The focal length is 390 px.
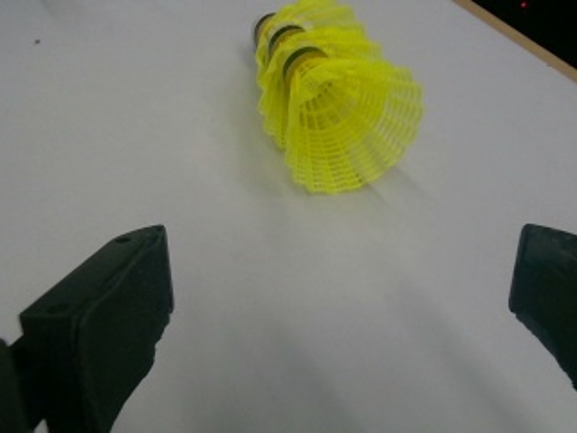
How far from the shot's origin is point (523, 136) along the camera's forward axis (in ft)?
0.857

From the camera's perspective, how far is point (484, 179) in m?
0.220

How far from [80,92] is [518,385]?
0.231 m

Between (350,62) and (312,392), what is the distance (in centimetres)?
13.2

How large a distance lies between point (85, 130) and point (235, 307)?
0.108 meters

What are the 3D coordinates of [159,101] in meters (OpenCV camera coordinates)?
(-0.066, -0.058, 0.203)

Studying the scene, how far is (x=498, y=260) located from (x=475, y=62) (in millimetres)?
211

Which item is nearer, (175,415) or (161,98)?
(175,415)

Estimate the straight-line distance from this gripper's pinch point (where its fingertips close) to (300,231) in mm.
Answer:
57

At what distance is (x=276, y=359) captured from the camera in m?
0.131

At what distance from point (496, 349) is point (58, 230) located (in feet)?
0.567

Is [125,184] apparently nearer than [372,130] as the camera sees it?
Yes

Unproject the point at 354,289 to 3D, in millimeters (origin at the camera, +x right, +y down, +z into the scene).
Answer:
(26, 29, 155)

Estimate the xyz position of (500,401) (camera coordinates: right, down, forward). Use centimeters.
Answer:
(7.7, 6.7, 13.7)

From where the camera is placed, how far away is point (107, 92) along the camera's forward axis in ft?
0.651

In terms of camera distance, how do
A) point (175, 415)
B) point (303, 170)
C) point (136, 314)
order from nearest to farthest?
point (136, 314)
point (175, 415)
point (303, 170)

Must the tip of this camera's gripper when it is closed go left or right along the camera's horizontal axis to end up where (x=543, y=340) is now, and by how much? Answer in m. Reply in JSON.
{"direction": "right", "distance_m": 0.041}

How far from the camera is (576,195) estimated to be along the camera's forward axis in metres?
0.231

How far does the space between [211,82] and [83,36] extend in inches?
3.01

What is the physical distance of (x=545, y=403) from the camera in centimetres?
14.0

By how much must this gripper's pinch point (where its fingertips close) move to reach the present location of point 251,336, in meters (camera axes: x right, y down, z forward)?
(-0.026, 0.033, 0.023)

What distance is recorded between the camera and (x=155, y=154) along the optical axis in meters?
0.179

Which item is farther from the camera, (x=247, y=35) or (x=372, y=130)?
(x=247, y=35)

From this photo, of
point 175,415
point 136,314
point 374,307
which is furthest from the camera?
point 374,307

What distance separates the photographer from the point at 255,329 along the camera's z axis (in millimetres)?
136

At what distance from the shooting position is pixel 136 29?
0.240 metres

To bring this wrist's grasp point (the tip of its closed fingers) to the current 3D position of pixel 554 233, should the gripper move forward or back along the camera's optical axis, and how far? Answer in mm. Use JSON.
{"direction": "back", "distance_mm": 30}
